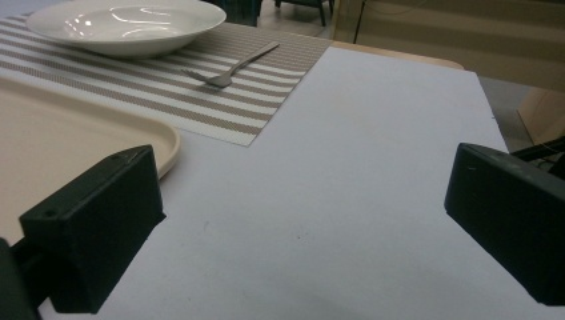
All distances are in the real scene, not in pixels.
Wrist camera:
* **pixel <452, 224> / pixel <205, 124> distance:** 0.19 m
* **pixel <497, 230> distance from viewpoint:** 0.07 m
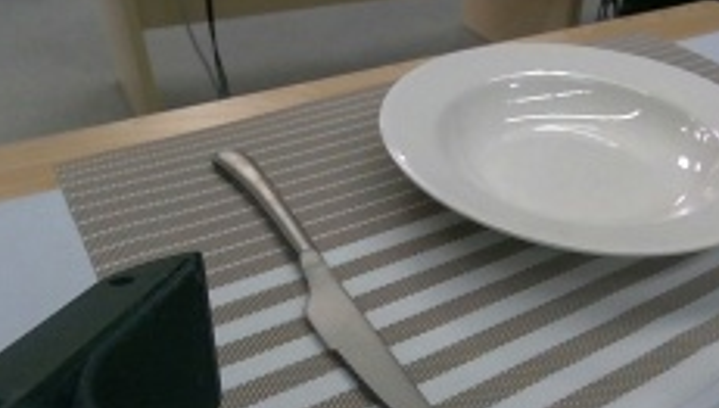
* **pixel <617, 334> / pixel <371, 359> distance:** 0.10 m
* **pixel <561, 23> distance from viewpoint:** 1.99 m
